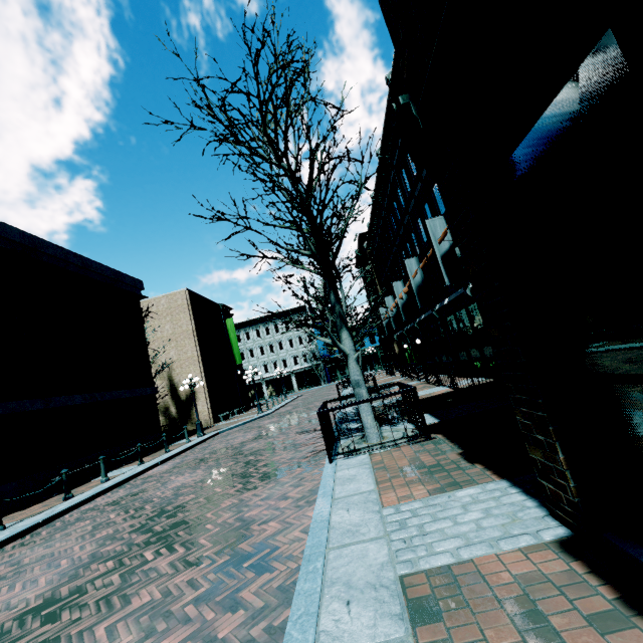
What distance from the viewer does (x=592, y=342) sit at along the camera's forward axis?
7.47 feet

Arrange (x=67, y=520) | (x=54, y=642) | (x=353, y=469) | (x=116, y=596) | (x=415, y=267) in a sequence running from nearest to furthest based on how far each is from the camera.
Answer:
(x=54, y=642) → (x=116, y=596) → (x=353, y=469) → (x=67, y=520) → (x=415, y=267)

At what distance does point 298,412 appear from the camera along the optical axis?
1941cm

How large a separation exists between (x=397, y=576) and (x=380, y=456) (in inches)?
137

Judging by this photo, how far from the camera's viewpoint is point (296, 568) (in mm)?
3369

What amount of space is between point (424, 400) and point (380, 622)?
9.47 meters

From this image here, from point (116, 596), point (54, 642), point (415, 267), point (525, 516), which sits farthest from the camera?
point (415, 267)

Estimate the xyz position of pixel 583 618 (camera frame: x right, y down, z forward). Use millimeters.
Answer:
(1552, 1760, 1906)

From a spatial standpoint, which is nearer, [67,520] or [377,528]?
[377,528]

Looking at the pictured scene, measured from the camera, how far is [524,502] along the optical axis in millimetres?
3213

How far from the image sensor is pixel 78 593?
4.05m

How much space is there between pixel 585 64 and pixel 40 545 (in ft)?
34.0

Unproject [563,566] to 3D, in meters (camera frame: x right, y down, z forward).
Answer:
(1.75, 1.77, 2.32)

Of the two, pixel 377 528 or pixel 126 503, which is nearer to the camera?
pixel 377 528

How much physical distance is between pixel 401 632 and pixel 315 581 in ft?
3.14

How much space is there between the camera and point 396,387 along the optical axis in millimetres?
17828

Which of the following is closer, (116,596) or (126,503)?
(116,596)

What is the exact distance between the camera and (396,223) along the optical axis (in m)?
21.8

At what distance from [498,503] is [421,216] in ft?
50.6

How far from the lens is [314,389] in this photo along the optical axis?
46438mm

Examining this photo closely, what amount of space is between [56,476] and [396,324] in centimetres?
2332

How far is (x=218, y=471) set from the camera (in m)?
8.91

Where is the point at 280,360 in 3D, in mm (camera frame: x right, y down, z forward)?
(-6684, 6354, 52812)
